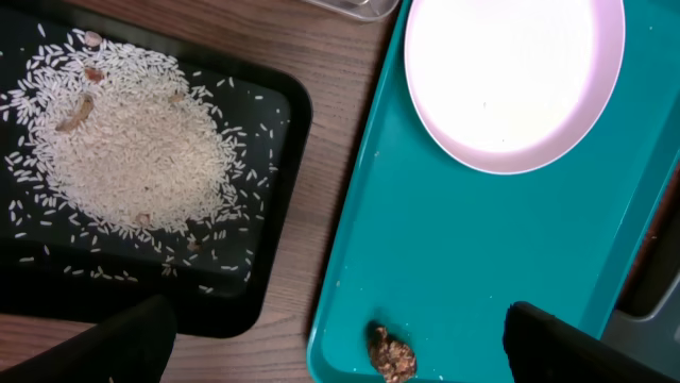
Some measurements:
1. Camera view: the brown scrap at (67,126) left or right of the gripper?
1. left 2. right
1
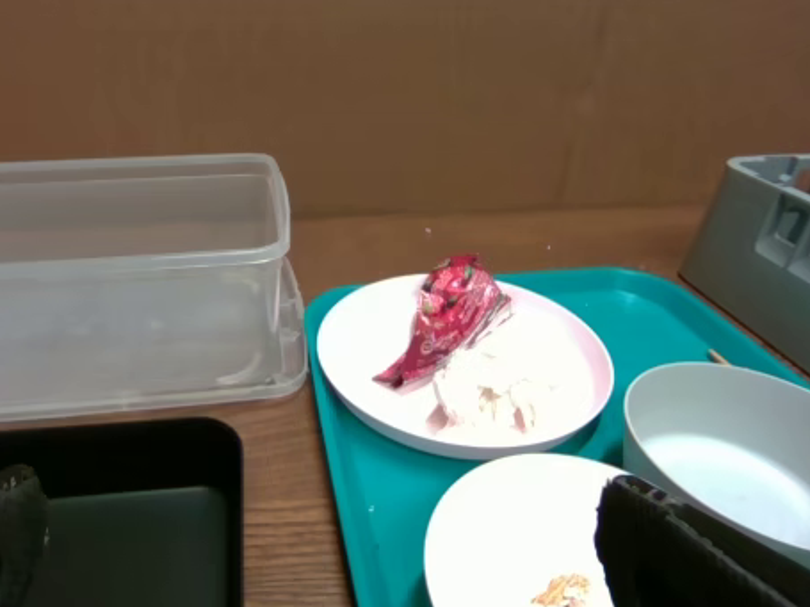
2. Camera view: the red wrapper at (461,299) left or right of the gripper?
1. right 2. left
1
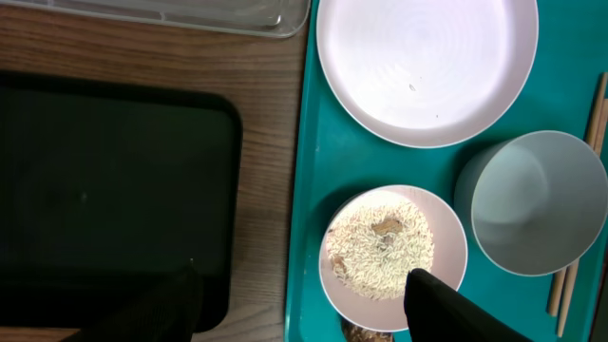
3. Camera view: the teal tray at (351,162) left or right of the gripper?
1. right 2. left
1
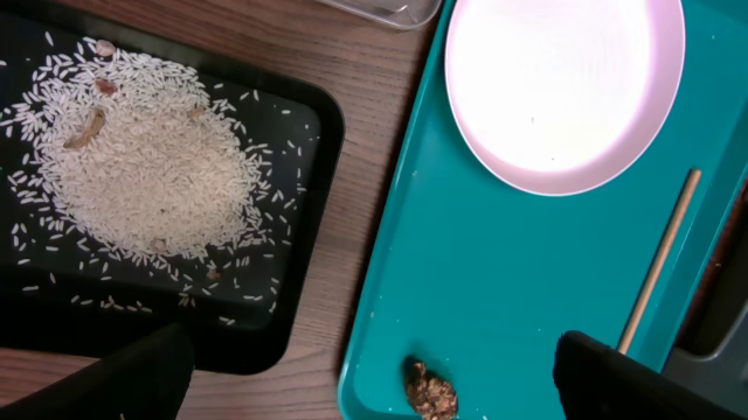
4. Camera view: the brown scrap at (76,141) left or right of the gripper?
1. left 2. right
1
